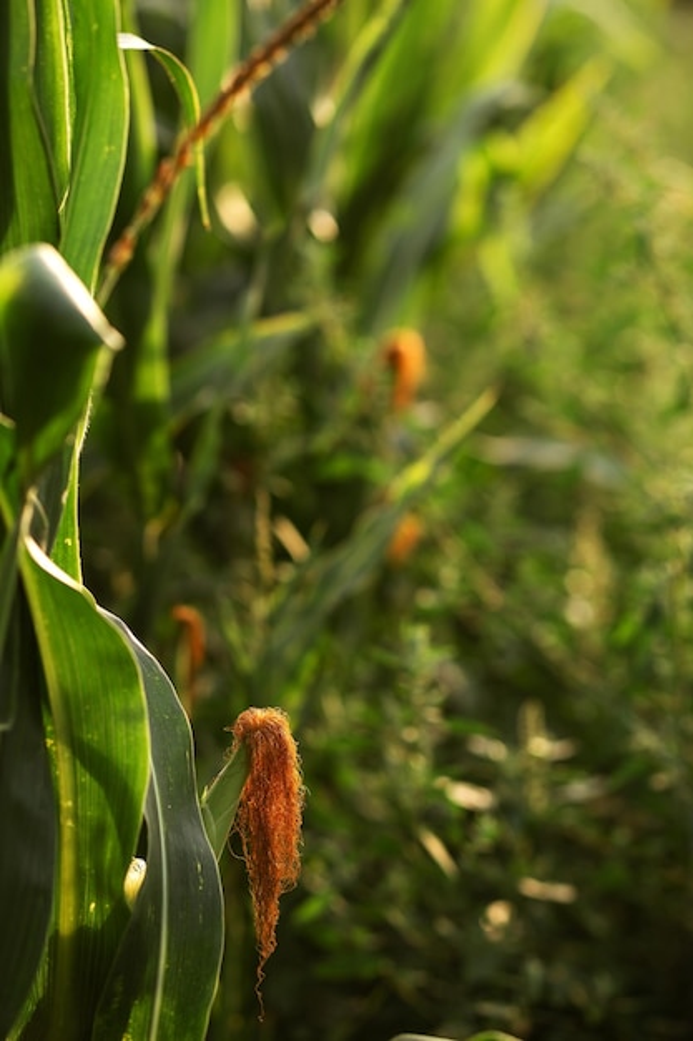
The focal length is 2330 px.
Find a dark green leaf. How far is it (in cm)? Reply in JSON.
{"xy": [85, 785], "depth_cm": 105.5}
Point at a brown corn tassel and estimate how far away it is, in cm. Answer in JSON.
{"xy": [268, 818], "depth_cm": 106.4}
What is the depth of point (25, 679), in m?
1.021
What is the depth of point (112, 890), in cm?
108.5
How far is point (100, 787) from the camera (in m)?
1.053
